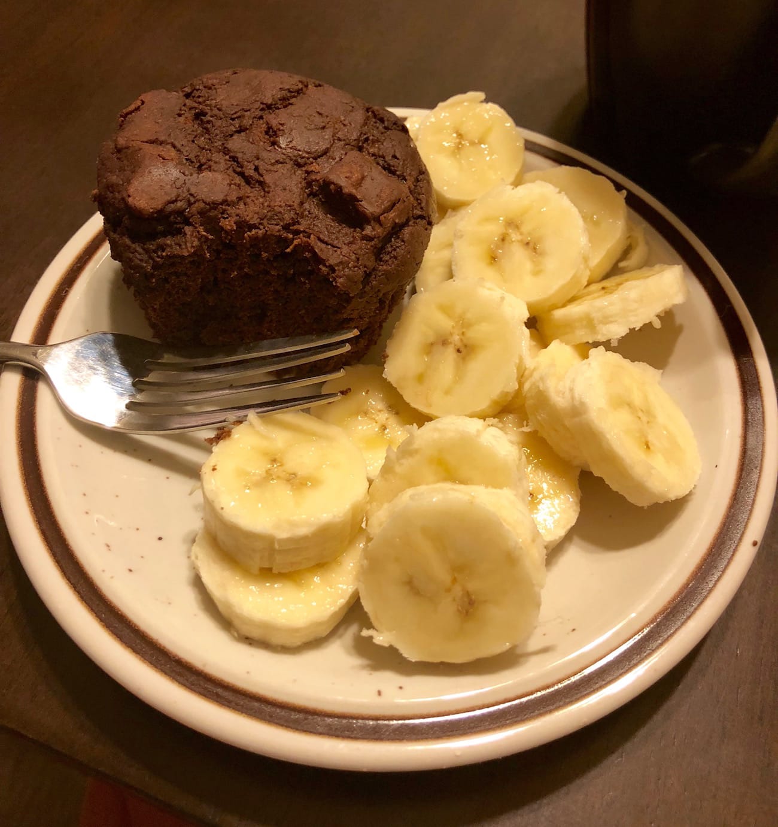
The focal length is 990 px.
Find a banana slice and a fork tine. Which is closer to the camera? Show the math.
Banana slice: at (453, 574), depth ≈ 18.6 cm
Fork tine: at (221, 415), depth ≈ 21.6 cm
Comparison: 18.6 < 21.6
Closer: banana slice
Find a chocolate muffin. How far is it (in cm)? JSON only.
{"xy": [264, 208], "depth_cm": 21.0}
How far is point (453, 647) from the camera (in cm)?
18.6
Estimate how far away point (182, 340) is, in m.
0.23
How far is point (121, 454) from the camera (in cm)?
21.6
